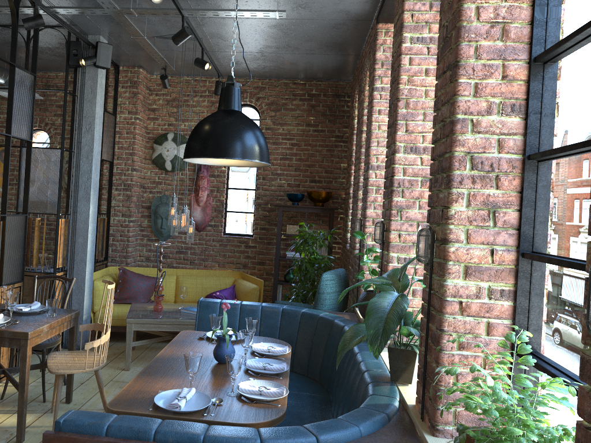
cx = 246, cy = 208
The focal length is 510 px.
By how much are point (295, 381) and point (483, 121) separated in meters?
2.49

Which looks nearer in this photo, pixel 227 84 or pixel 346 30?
pixel 227 84

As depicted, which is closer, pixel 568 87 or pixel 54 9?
pixel 568 87

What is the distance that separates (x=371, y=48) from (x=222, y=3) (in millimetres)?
1374

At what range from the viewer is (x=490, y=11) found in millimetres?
1811

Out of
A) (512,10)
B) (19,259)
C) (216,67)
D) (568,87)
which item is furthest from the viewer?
(216,67)

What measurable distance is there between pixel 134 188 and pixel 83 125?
4.36 feet

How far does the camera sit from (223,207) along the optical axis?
673 centimetres

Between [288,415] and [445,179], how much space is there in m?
1.88

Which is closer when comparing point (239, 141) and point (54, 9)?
point (239, 141)

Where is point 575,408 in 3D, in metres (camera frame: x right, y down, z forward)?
(0.94, 0.57, 1.45)

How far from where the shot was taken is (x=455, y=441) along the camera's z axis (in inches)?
54.0

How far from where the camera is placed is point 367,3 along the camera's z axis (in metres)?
4.15

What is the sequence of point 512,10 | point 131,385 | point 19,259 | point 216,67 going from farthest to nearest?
point 216,67 → point 19,259 → point 131,385 → point 512,10

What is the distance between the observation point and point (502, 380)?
4.38 ft

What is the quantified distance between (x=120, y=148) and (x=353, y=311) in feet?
11.9

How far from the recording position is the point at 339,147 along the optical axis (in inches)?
259

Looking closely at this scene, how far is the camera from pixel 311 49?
539 cm

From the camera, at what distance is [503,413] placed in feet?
4.36

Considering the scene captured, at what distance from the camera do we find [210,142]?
2788mm

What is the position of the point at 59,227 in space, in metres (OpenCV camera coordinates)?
(-1.92, 0.20, 5.22)

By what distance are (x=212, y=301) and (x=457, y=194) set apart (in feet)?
8.85

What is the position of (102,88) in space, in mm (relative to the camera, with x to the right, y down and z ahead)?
(-1563, -1292, 5481)
